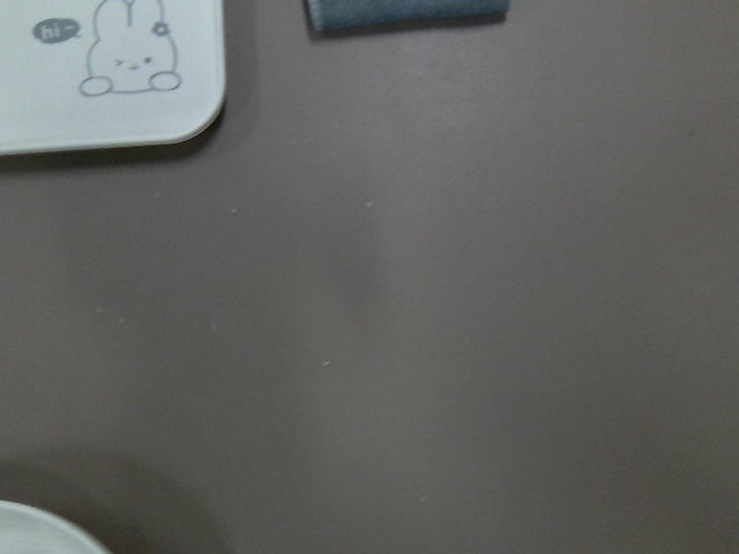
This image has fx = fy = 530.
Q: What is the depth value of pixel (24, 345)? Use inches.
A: roughly 12.2 in
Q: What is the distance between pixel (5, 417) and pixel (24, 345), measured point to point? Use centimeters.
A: roughly 4.2 cm
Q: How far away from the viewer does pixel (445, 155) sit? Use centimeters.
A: roughly 32.4 cm
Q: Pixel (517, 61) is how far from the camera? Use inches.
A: roughly 13.1 in
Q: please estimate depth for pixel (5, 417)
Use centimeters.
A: roughly 30.5 cm
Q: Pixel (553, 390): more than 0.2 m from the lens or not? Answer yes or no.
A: yes
